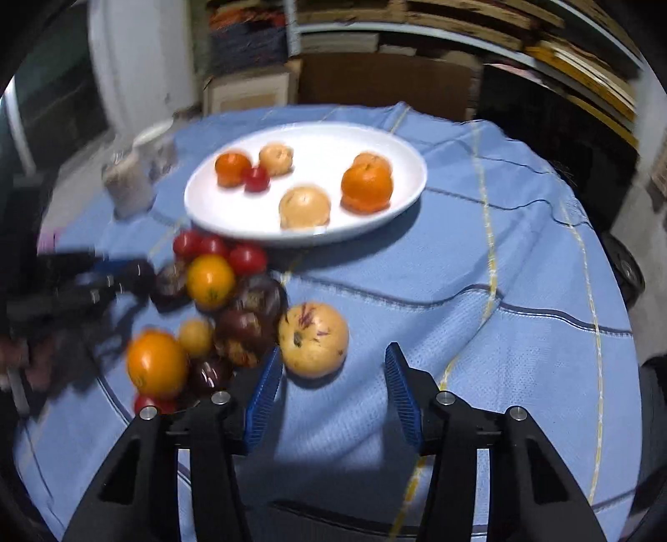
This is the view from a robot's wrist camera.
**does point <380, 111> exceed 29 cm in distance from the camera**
yes

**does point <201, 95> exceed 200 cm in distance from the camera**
no

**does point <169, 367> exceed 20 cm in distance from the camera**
no

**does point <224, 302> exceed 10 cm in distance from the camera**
yes

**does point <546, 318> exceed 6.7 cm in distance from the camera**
yes

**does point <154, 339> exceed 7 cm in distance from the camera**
yes

